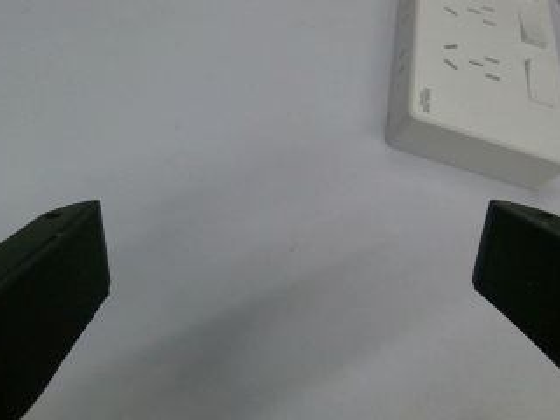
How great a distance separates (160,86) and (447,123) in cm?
13.9

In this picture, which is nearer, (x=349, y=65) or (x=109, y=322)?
(x=109, y=322)

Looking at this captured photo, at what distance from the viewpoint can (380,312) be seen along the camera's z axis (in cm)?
15.9

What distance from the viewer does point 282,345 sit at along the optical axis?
0.14 meters

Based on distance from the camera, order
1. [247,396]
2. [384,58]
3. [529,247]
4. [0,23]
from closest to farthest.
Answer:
[529,247] → [247,396] → [0,23] → [384,58]

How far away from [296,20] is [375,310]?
17.2cm

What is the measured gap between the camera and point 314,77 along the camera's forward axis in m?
0.21

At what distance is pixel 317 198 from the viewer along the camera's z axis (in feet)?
0.58

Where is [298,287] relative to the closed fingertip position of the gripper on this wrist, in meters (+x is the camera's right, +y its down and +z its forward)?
(0.001, 0.026, 0.043)

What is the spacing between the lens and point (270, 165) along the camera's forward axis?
0.585 feet

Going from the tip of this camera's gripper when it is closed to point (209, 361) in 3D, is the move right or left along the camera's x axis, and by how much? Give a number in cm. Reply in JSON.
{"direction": "left", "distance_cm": 3.2}

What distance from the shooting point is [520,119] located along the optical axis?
190 millimetres

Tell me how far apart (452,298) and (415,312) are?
2.0 cm

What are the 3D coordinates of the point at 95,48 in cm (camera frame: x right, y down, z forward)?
(-9.4, -8.2, 18.7)

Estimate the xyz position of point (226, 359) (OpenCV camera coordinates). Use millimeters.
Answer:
(-20, 55, 139)

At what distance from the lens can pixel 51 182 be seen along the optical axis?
0.15 m

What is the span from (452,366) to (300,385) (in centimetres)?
6.4

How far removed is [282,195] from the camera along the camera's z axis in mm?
173

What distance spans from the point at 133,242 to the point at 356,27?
18.4 cm

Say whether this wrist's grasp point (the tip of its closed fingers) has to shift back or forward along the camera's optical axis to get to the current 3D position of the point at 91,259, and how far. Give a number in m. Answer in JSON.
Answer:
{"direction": "back", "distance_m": 0.034}

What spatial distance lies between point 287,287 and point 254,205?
3.9 centimetres

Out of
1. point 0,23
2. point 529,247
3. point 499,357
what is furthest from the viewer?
point 0,23

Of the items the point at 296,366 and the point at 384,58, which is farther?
the point at 384,58

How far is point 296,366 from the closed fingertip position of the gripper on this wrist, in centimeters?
6.1

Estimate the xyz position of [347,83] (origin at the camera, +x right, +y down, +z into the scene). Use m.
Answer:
(0.037, -0.070, 0.211)

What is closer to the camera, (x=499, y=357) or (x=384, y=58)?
(x=499, y=357)

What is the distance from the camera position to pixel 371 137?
19.8 cm
